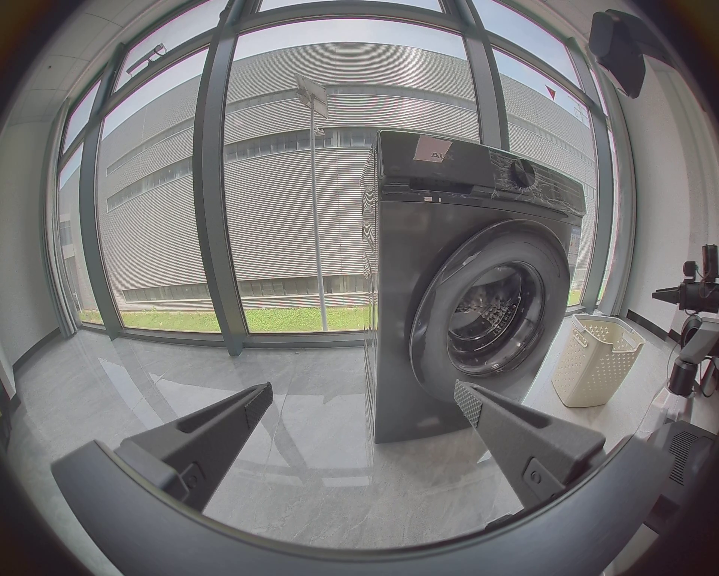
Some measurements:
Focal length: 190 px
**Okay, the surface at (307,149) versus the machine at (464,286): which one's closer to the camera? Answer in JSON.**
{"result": "machine at (464,286)"}

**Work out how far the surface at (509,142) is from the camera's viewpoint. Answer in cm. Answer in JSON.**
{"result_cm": 70.2}

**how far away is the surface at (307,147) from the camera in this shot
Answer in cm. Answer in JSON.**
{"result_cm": 80.0}

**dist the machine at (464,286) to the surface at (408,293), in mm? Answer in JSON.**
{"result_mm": 119}

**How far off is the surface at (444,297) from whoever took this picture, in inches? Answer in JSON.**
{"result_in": 14.2}

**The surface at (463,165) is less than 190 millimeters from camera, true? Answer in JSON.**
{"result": false}

